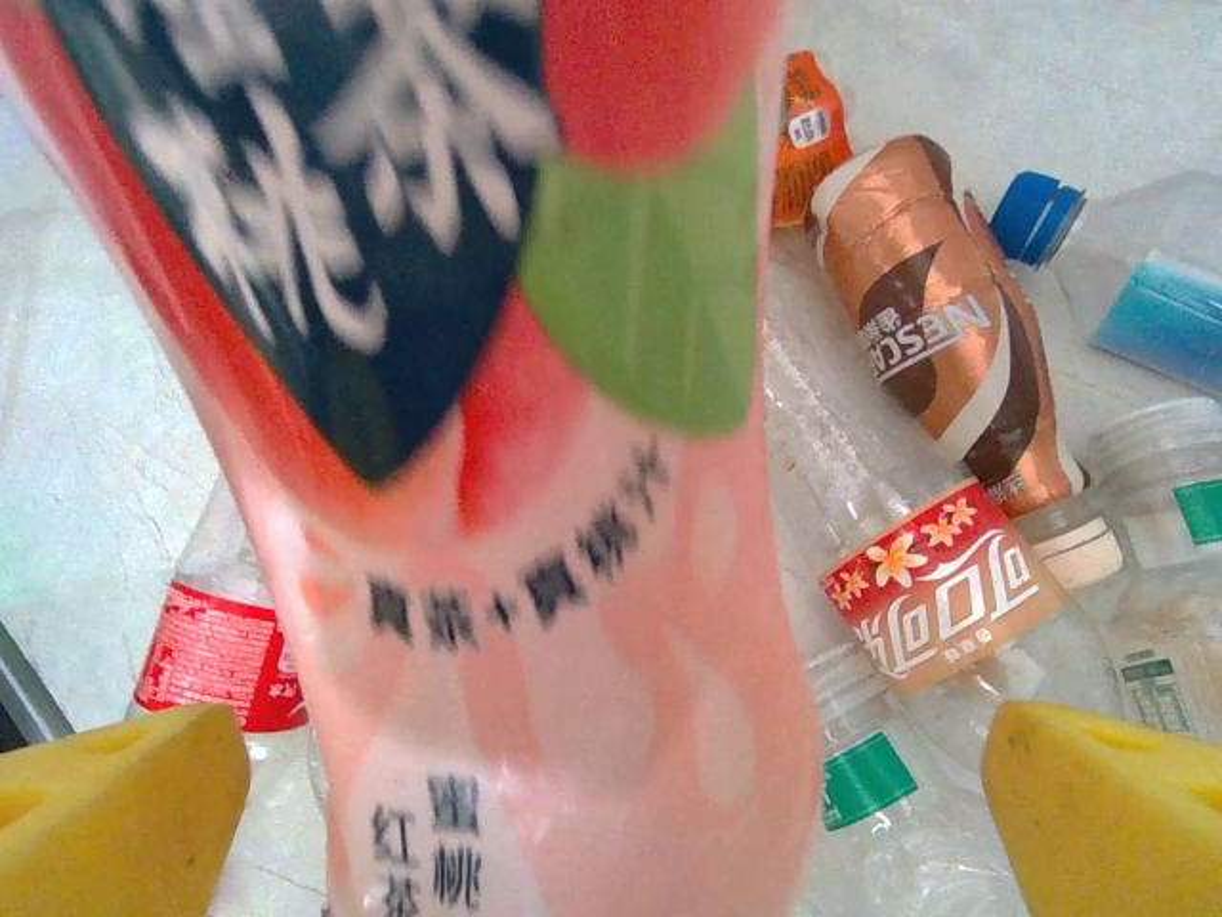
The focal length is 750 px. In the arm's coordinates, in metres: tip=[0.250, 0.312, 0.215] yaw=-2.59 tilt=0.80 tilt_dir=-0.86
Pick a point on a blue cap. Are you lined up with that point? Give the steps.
Blue cap: at (1037, 211)
Spot straight below the gripper: (702, 727)
Offset right in the image ≈ 0.132 m
Offset up in the image ≈ 0.174 m
Image right, in the arm's axes = (cos(yaw), sin(yaw)) = (cos(-2.59), sin(-2.59)) = (-0.852, -0.524)
Image up, in the arm's axes = (-sin(yaw), cos(yaw)) = (0.524, -0.852)
Move = offset right × image right + offset up × image up = 0.132 × (-0.852, -0.524) + 0.174 × (0.524, -0.852) = (-0.021, -0.217) m
Target = tip + move = (0.250, 0.312) + (-0.021, -0.217) = (0.229, 0.095) m
Length of the move = √((-0.021)² + (-0.217)²) = 0.218 m
Lined up (within 0.02 m)? 0.218 ≥ 0.02, so no
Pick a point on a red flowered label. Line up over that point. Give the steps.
Red flowered label: at (951, 583)
Spot straight below the gripper: (702, 727)
Offset right in the image ≈ 0.078 m
Offset up in the image ≈ 0.040 m
Image right, in the arm's axes = (cos(yaw), sin(yaw)) = (cos(-2.59), sin(-2.59)) = (-0.852, -0.524)
Image up, in the arm's axes = (-sin(yaw), cos(yaw)) = (0.524, -0.852)
Move = offset right × image right + offset up × image up = 0.078 × (-0.852, -0.524) + 0.040 × (0.524, -0.852) = (-0.045, -0.075) m
Target = tip + move = (0.250, 0.312) + (-0.045, -0.075) = (0.205, 0.237) m
Length of the move = √((-0.045)² + (-0.075)²) = 0.087 m
Already lined up (within 0.02 m)? 0.087 ≥ 0.02, so no
